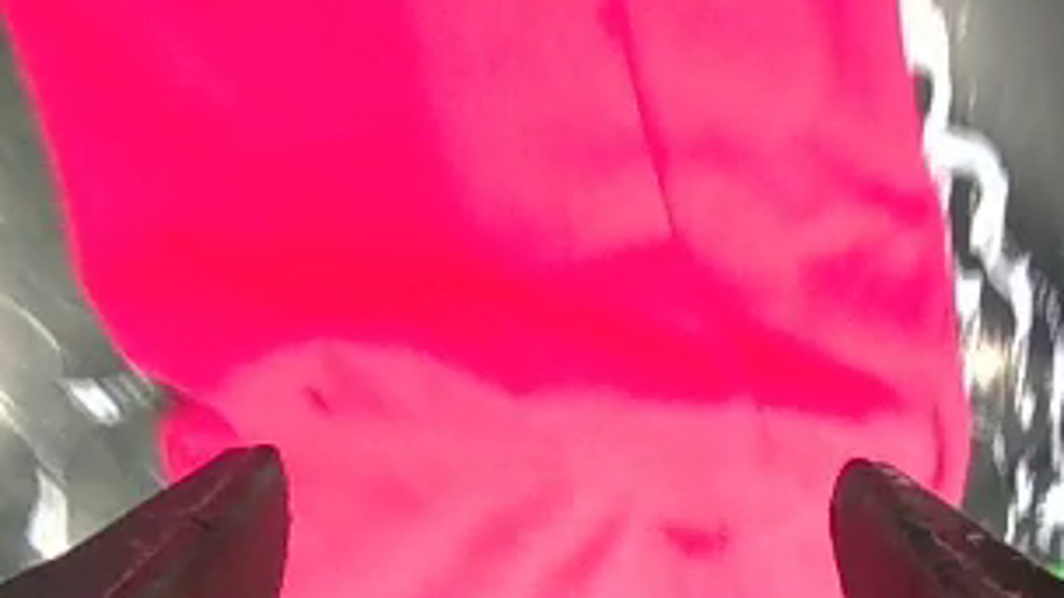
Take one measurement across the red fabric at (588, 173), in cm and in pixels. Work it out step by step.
True span ≈ 19.2 cm
Opposite edges: (75, 229), (914, 138)
Span in pixels = √((914 - 75)² + (229 - 138)²) = 844 px
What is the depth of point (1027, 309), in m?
0.353
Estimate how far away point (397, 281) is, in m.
0.296
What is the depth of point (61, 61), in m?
0.275
